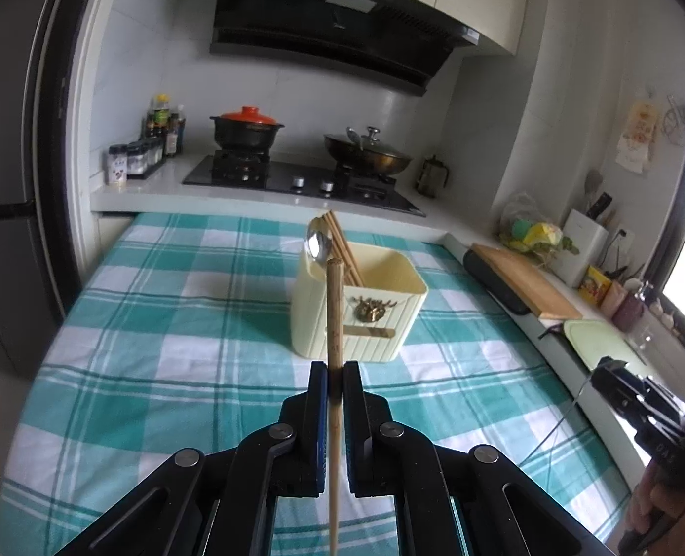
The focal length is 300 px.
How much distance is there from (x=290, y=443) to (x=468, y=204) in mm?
1220

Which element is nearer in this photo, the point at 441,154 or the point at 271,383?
the point at 271,383

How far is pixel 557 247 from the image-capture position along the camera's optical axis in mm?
875

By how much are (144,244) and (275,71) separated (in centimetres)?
90.5

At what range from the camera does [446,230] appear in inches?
35.67

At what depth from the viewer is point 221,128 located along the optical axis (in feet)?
2.681

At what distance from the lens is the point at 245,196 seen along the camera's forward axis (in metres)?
0.724

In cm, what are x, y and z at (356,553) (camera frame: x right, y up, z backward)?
(1.6, -25.3, -19.5)

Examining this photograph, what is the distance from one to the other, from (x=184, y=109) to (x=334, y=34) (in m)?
0.652

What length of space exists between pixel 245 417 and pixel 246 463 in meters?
0.277

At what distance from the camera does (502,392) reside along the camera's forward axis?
1.414 ft

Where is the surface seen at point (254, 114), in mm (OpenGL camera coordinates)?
(-273, 527, -844)

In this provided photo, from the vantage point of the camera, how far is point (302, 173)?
106.2 centimetres

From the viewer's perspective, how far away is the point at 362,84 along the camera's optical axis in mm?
1110

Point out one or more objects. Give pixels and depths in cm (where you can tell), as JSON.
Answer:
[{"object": "wooden chopstick", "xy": [334, 322], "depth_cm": 13.2}, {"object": "cream utensil holder", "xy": [374, 317], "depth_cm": 37.8}, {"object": "metal spoon", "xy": [318, 246]}]

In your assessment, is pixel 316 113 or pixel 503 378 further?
pixel 316 113

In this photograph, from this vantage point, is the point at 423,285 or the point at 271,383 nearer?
the point at 271,383

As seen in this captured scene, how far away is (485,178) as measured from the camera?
102.6 cm
